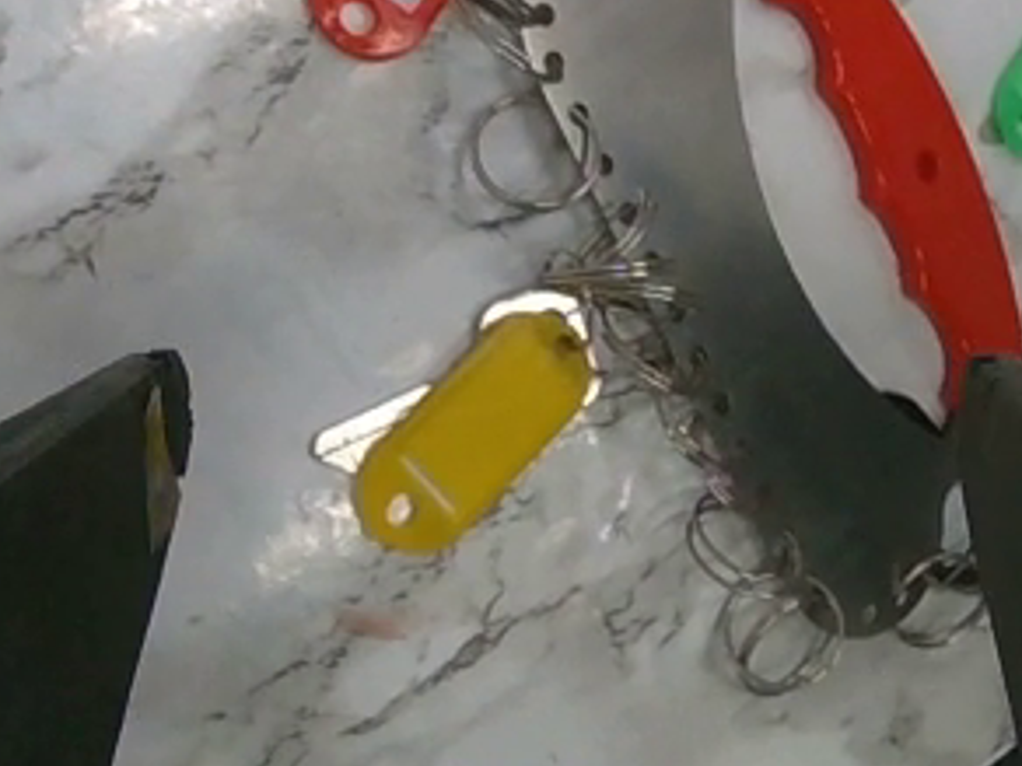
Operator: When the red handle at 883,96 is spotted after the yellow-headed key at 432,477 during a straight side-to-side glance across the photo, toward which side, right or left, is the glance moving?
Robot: right
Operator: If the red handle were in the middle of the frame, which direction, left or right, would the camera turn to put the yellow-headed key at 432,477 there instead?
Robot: left
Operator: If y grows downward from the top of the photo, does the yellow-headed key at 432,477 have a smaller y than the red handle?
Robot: no
